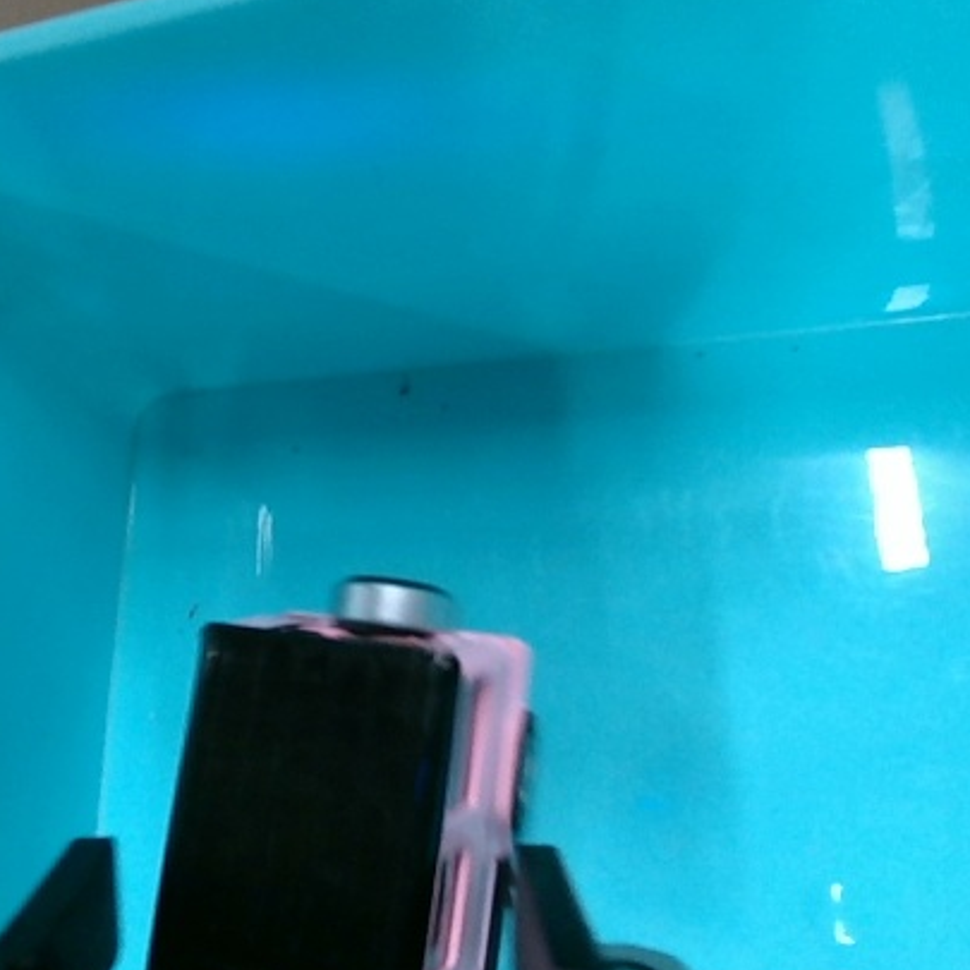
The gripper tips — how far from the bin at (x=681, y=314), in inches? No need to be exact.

It's 5 in.

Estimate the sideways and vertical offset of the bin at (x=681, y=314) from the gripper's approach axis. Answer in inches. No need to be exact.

It's 3 in to the right and 4 in up.

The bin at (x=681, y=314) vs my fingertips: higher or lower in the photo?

The bin at (x=681, y=314) is higher in the photo.

